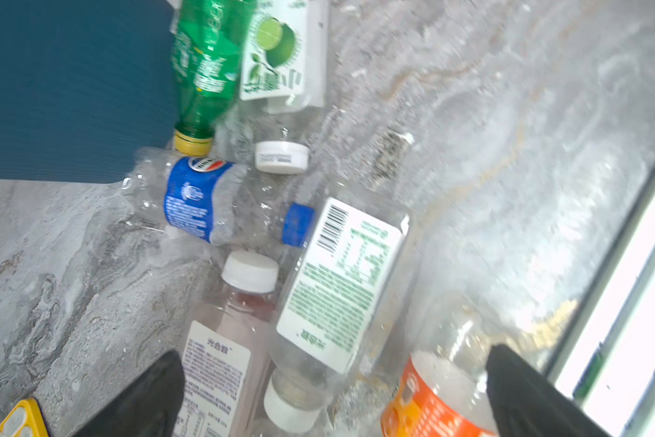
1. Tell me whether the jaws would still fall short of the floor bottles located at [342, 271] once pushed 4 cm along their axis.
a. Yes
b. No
a.
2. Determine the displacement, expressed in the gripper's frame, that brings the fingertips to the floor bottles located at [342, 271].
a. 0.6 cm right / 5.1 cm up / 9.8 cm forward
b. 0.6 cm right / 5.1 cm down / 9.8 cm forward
b.
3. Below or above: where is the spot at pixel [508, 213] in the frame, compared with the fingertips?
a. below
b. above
b.
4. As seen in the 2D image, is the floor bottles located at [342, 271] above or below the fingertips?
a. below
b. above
b.
